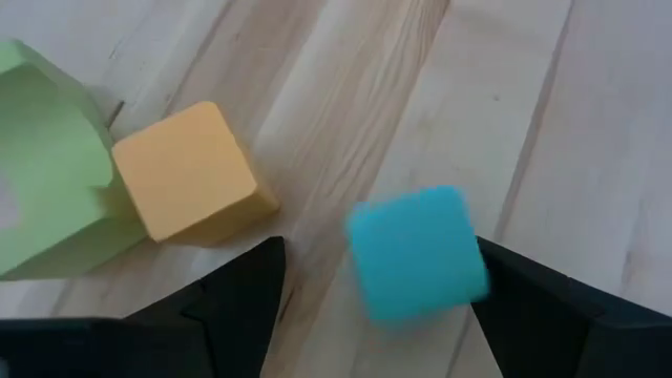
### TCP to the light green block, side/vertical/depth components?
It's 3.8 in to the left, 0.9 in up and 0.1 in back.

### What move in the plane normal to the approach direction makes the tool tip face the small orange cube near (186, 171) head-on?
1.8 in to the left and 1.3 in up, then it's aligned.

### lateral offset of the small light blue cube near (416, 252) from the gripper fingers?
0.3 in to the right, more or less.

